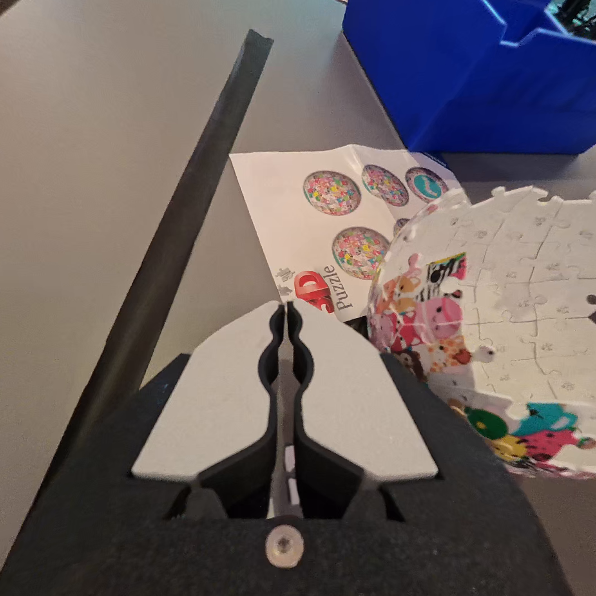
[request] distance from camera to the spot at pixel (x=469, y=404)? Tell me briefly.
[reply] Roughly 106 millimetres.
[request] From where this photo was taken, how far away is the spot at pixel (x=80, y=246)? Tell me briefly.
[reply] About 177 millimetres from the camera.
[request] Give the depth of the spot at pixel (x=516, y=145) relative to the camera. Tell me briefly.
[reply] 350 millimetres, roughly.
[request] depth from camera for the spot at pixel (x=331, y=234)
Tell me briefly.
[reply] Around 236 millimetres.
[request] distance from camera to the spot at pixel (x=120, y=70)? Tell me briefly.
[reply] I'd say 250 millimetres.
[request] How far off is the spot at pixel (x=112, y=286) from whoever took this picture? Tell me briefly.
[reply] I'd estimate 172 millimetres.
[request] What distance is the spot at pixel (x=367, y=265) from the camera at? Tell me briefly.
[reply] Looks like 231 millimetres.
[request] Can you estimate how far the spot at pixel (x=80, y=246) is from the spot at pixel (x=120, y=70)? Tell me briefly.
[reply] Around 158 millimetres.
